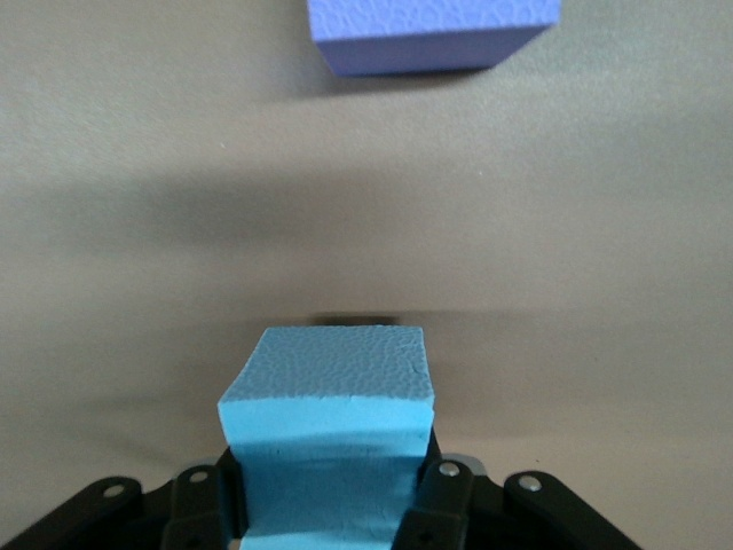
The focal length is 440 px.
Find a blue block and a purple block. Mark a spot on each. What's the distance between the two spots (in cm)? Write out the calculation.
Blue block: pixel (326, 409), depth: about 12.1 cm
Purple block: pixel (364, 37), depth: about 10.4 cm
Difference in the image plane: about 9.3 cm
Depth difference = 12.1 - 10.4 = 1.7 cm
Distance = sqrt(difference in the image plane^2 + depth difference^2) = sqrt(9.3^2 + 1.7^2) = 9.5 cm
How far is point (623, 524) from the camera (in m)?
0.216
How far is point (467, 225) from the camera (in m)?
0.178
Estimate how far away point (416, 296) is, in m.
0.187
